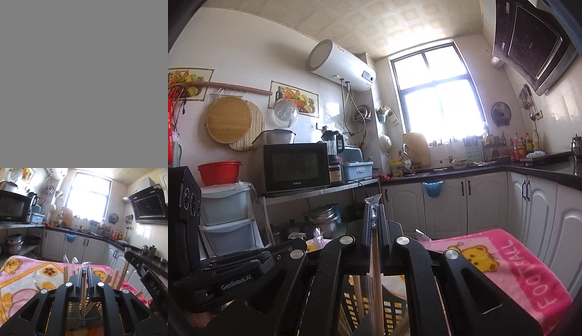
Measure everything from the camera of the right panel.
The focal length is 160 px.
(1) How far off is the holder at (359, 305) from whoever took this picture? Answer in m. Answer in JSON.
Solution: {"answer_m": 0.13}
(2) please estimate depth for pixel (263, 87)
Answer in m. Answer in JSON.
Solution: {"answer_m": 0.98}
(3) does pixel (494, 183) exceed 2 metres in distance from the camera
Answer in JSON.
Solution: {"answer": false}
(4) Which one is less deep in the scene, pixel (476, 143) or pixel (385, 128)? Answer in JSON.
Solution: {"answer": "pixel (476, 143)"}
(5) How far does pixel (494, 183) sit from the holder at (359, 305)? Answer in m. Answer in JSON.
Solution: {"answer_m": 1.43}
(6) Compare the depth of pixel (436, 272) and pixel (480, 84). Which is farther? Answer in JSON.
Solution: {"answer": "pixel (480, 84)"}
